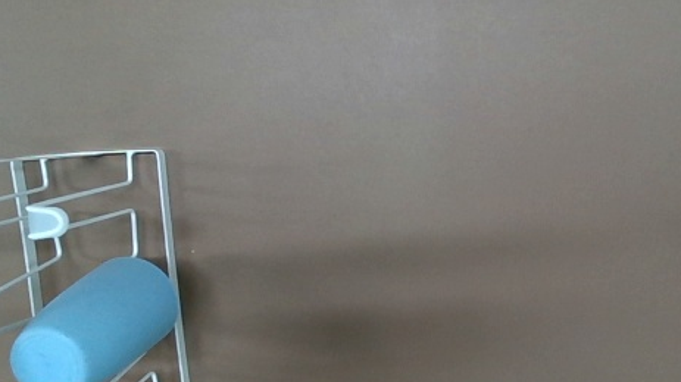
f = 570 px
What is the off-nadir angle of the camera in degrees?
~8 deg

